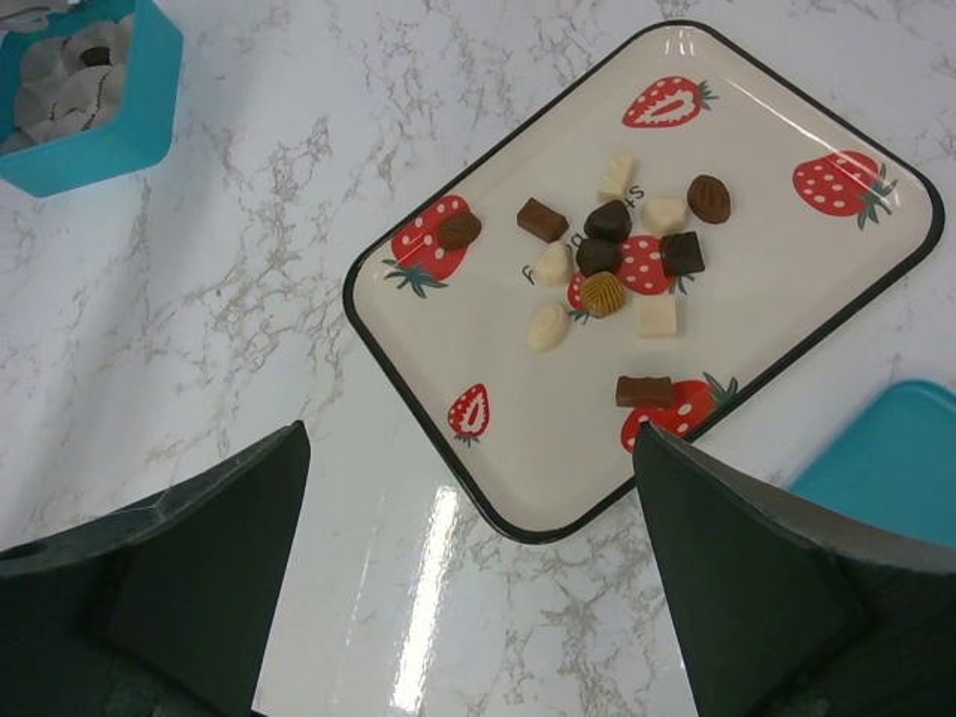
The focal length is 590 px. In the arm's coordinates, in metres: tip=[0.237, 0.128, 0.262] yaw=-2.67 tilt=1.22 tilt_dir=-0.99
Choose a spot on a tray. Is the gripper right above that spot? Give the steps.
Tray: at (539, 456)
Where the gripper would land: (577, 515)
Offset right in the image ~ -0.024 m
Offset up in the image ~ 0.040 m
Image right, in the arm's axes = (cos(yaw), sin(yaw)) = (cos(-2.67), sin(-2.67)) = (-0.891, -0.454)
Image up, in the arm's axes = (-sin(yaw), cos(yaw)) = (0.454, -0.891)
Move = offset right * image right + offset up * image up = -0.024 * (-0.891, -0.454) + 0.040 * (0.454, -0.891) = (0.040, -0.025) m
Goal = tip + move = (0.237, 0.128) + (0.040, -0.025) = (0.277, 0.103) m
Distance to move = sqrt(0.040**2 + (-0.025)**2) = 0.047 m
Lined up (within 0.02 m)? 0.047 >= 0.02, so no
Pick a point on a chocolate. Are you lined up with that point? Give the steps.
Chocolate: at (539, 220)
Where the gripper would land: (577, 515)
Offset right in the image ~ -0.014 m
Offset up in the image ~ 0.211 m
Image right, in the arm's axes = (cos(yaw), sin(yaw)) = (cos(-2.67), sin(-2.67)) = (-0.891, -0.454)
Image up, in the arm's axes = (-sin(yaw), cos(yaw)) = (0.454, -0.891)
Move = offset right * image right + offset up * image up = -0.014 * (-0.891, -0.454) + 0.211 * (0.454, -0.891) = (0.108, -0.182) m
Goal = tip + move = (0.237, 0.128) + (0.108, -0.182) = (0.345, -0.054) m
Distance to move = sqrt(0.108**2 + (-0.182)**2) = 0.212 m
Lined up (within 0.02 m)? 0.212 >= 0.02, so no
